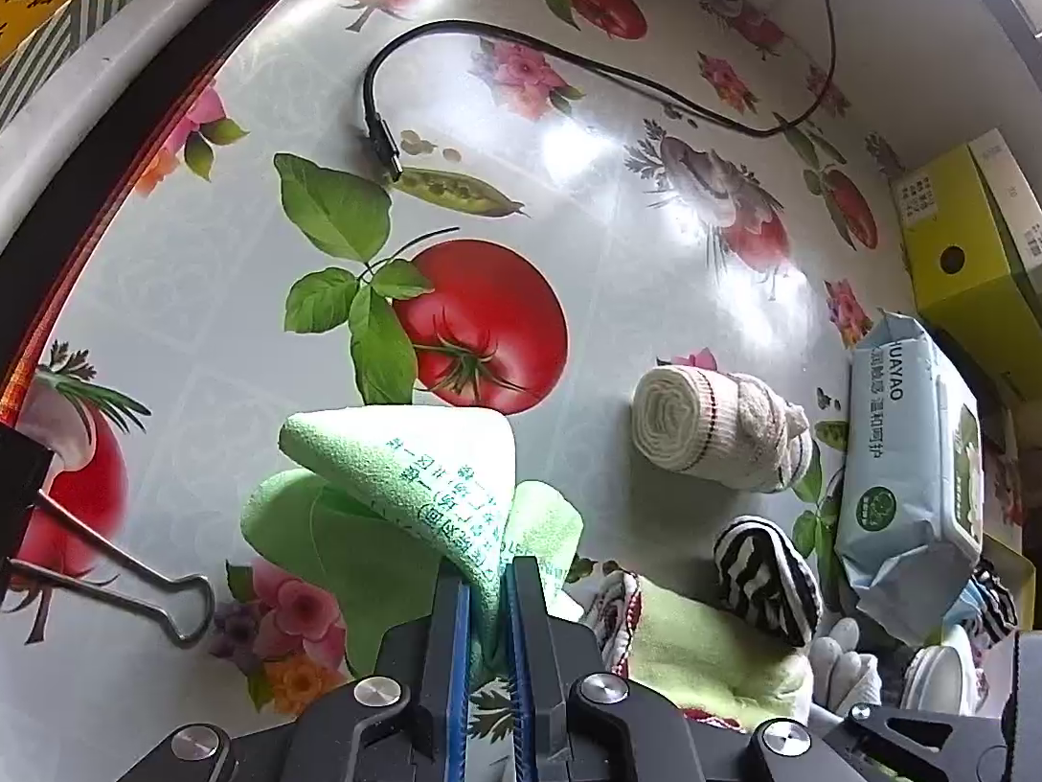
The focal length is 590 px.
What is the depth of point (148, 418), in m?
0.160
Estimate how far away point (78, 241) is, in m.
0.167
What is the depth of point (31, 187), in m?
0.162
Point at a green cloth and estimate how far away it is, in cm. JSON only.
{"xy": [396, 489], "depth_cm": 11.8}
